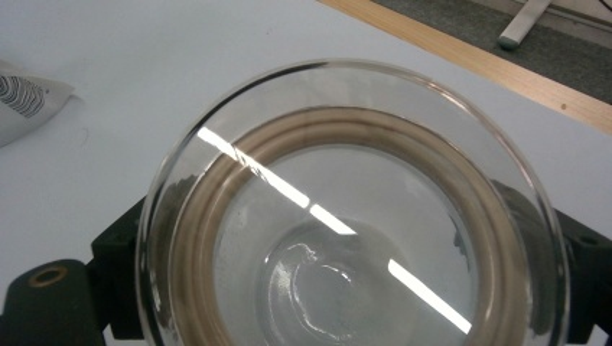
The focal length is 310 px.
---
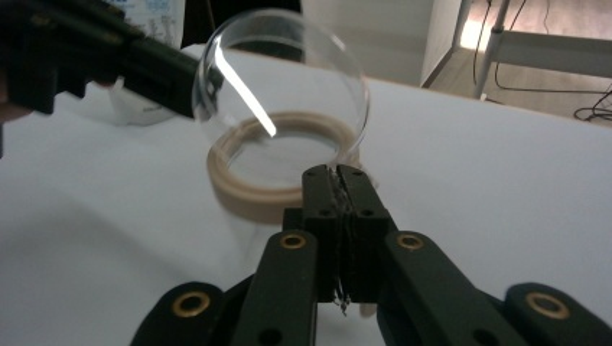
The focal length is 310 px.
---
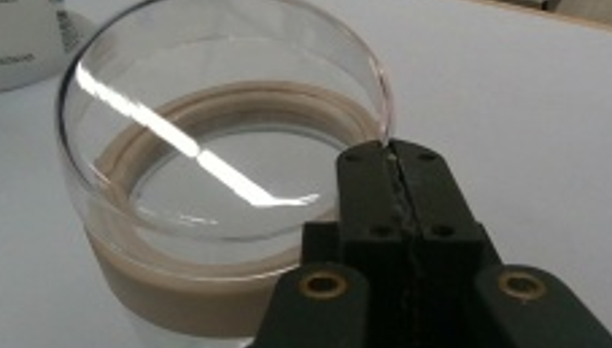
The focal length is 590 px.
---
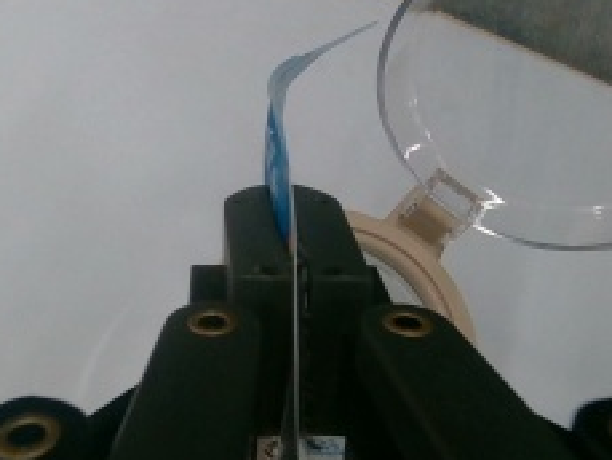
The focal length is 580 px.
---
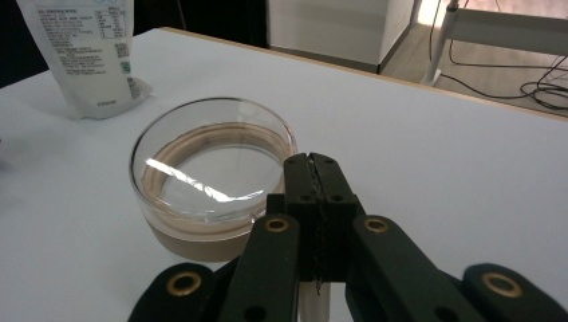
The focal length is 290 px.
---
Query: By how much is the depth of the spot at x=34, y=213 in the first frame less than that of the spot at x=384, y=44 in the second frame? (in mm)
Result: 1523
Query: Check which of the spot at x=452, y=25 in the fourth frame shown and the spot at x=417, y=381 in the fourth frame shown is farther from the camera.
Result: spot at x=452, y=25 in the fourth frame shown
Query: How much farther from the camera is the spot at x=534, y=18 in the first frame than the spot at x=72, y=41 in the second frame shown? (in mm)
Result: 1006
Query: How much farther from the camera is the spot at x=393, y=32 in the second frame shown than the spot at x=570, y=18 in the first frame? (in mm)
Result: 464
